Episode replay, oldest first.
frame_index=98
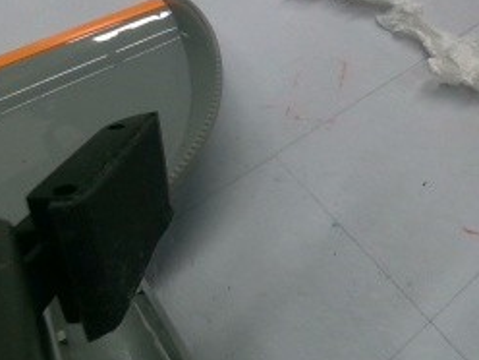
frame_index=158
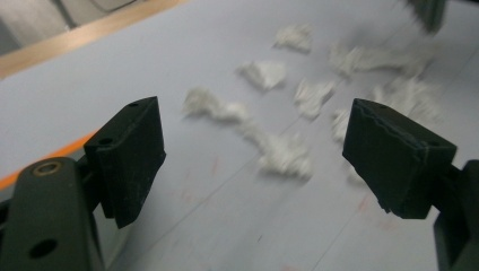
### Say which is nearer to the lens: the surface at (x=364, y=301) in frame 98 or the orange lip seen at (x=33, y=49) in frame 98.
the surface at (x=364, y=301) in frame 98

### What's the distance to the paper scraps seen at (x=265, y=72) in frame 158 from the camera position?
approx. 29.4 cm

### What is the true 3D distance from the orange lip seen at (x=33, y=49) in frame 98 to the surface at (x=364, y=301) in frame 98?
approx. 20.7 cm

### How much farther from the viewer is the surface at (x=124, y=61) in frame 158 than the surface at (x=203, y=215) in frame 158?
approx. 12.2 cm

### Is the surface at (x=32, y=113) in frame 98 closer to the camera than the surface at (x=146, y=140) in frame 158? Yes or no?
no

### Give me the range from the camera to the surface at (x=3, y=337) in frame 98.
approx. 5.6 cm

